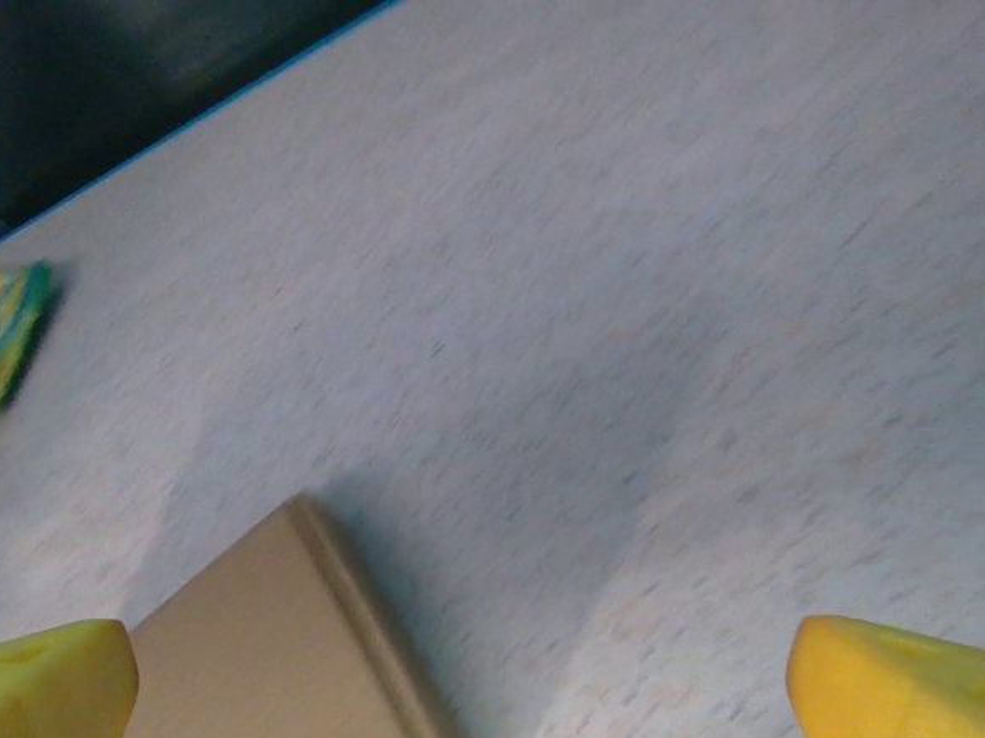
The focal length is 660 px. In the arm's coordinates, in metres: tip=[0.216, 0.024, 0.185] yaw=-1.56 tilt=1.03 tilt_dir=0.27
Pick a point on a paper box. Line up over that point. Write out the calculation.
Paper box: at (279, 673)
Going straight down, the gripper lands at: (652, 730)
Error right in the picture ≈ -0.135 m
Error up in the picture ≈ 0.022 m
Picture right, in the arm's axes = (cos(yaw), sin(yaw)) = (cos(-1.56), sin(-1.56)) = (0.011, -1.000)
Picture up, in the arm's axes = (-sin(yaw), cos(yaw)) = (1.000, 0.011)
Move = error right * picture right + error up * picture up = -0.135 * (0.011, -1.000) + 0.022 * (1.000, 0.011) = (0.021, 0.135) m
Goal = tip + move = (0.216, 0.024) + (0.021, 0.135) = (0.237, 0.159) m
Length of the move = sqrt(0.021^2 + 0.135^2) = 0.137 m
Lined up before the move (within 0.02 m)? 0.137 >= 0.02, so no
